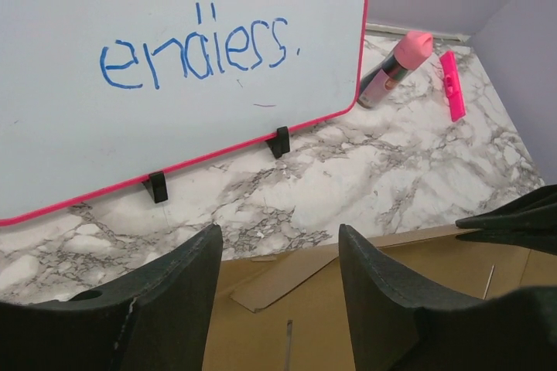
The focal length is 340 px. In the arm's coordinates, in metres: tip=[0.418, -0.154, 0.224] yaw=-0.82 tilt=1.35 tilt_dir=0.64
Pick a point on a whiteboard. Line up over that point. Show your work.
Whiteboard: at (120, 86)
Where the gripper would land: (191, 296)
Error right in the picture ≈ -0.092 m
Error up in the picture ≈ 0.143 m
Picture right, in the arm's axes = (cos(yaw), sin(yaw)) = (cos(-0.82), sin(-0.82)) = (0.682, -0.731)
Picture up, in the arm's axes = (-sin(yaw), cos(yaw)) = (0.731, 0.682)
Move = error right * picture right + error up * picture up = -0.092 * (0.682, -0.731) + 0.143 * (0.731, 0.682) = (0.042, 0.165) m
Goal = tip + move = (0.418, -0.154) + (0.042, 0.165) = (0.460, 0.011) m
Distance to move = sqrt(0.042^2 + 0.165^2) = 0.170 m
Already lined up (within 0.02 m)? 0.170 >= 0.02, so no
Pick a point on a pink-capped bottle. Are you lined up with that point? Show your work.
Pink-capped bottle: at (409, 54)
Where the gripper would land: (191, 296)
Error right in the picture ≈ 0.213 m
Error up in the picture ≈ 0.295 m
Picture right, in the arm's axes = (cos(yaw), sin(yaw)) = (cos(-0.82), sin(-0.82)) = (0.682, -0.731)
Picture up, in the arm's axes = (-sin(yaw), cos(yaw)) = (0.731, 0.682)
Move = error right * picture right + error up * picture up = 0.213 * (0.682, -0.731) + 0.295 * (0.731, 0.682) = (0.361, 0.045) m
Goal = tip + move = (0.418, -0.154) + (0.361, 0.045) = (0.779, -0.109) m
Distance to move = sqrt(0.361^2 + 0.045^2) = 0.364 m
Lined up (within 0.02 m)? 0.364 >= 0.02, so no
